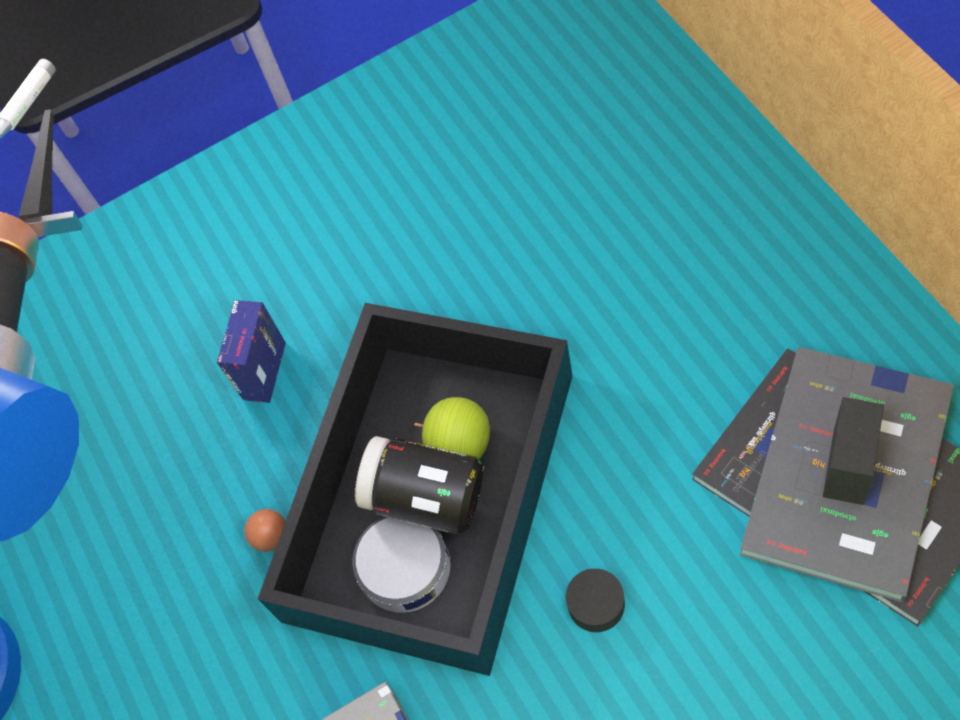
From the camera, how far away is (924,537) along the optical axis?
110.1cm

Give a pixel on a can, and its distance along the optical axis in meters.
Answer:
(401,564), 1.130 meters

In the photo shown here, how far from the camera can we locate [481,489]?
1.190 meters

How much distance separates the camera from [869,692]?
1.062 metres

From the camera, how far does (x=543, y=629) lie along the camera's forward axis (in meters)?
1.124

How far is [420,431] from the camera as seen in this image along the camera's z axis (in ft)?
4.022

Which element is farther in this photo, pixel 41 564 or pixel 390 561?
pixel 41 564

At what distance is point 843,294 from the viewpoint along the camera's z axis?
1235mm

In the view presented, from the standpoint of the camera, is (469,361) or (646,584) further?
(469,361)

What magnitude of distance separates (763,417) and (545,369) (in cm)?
20.8

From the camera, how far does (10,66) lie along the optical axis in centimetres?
201.8

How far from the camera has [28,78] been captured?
104.4 centimetres

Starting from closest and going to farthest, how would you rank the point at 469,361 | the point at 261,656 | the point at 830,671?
1. the point at 830,671
2. the point at 261,656
3. the point at 469,361

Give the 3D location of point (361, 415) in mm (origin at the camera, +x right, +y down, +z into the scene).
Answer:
(-115, 54, 1235)

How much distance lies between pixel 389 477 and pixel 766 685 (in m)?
0.367

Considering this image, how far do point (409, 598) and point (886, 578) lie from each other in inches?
16.08

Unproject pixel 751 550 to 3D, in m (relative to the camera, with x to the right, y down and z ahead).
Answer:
(0.235, 0.165, 1.098)

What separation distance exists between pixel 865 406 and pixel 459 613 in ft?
1.304
